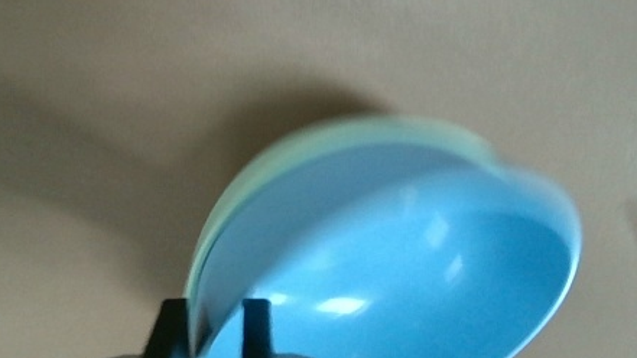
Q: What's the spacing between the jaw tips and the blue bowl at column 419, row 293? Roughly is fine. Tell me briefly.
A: Straight-line range from the fingertips to the blue bowl at column 419, row 293: 11 cm.
